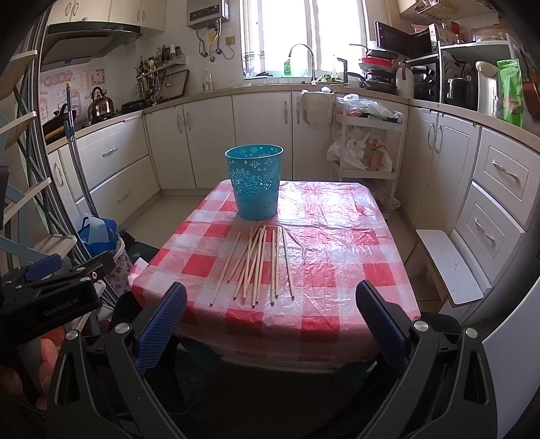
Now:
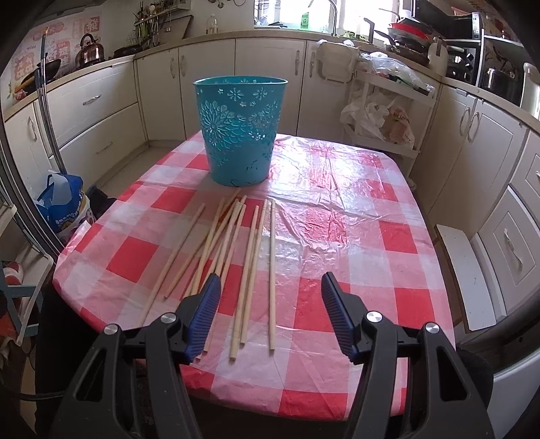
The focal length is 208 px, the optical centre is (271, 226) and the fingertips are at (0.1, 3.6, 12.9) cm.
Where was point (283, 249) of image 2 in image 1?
[292, 251]
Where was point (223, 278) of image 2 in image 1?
[261, 268]
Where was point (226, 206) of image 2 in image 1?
[255, 232]
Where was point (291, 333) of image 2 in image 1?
[302, 289]
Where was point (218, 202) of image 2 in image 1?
[249, 229]
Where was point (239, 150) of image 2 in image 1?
[258, 197]
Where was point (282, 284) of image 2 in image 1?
[294, 267]
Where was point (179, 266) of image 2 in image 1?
[233, 265]
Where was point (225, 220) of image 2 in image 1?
[256, 239]
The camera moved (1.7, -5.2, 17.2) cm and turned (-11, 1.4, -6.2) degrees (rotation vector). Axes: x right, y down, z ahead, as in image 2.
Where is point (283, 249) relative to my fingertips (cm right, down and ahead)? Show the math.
Match in image 1: (292, 251)
Lens distortion: small
Without the rotation = (292, 251) rotated by (11, -1.4, 6.2) degrees = (286, 213)
Parallax in y = 213 - 249 = -36 px
Pixels from centre = 213 - 226 = -13 px
Depth = (focal length × move down - pixels from centre × move ahead) / parallax = (208 × (-5.2) - (-13) × 17.2) / (-36) = (-1081.6 - (-223.6)) / (-36) = -858 / (-36) = 23.8 cm
Right of the camera = (x - centre x) × depth / focal length = (283 - 271) × 23.8 / 208 = 1.4 cm
Down from the camera = (y - centre y) × depth / focal length = (249 - 226) × 23.8 / 208 = 2.6 cm
From the fingertips = (right, down, depth) - fingertips = (1.4, 2.6, 23.8) - (0.1, 3.6, 12.9) = (1.3, -1.0, 10.9) cm
Is that point where the fingertips would close? no
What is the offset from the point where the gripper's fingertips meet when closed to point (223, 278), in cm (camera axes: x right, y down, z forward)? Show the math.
Match in image 1: (261, 268)
Lens distortion: small
Without the rotation = (261, 268) rotated by (11, -1.4, 6.2) degrees = (254, 226)
Parallax in y = 226 - 278 = -52 px
Pixels from centre = 226 - 226 = 0 px
Depth = (focal length × move down - pixels from centre × move ahead) / parallax = (208 × (-5.2) - 0 × 17.2) / (-52) = (-1081.6 - 0) / (-52) = -1081.6 / (-52) = 20.8 cm
Right of the camera ≈ -5.0 cm
Down from the camera ≈ 5.4 cm
From the fingertips = (right, down, depth) - fingertips = (-5.0, 5.4, 20.8) - (0.1, 3.6, 12.9) = (-5.1, 1.8, 7.9) cm
Is that point where the fingertips would close? no
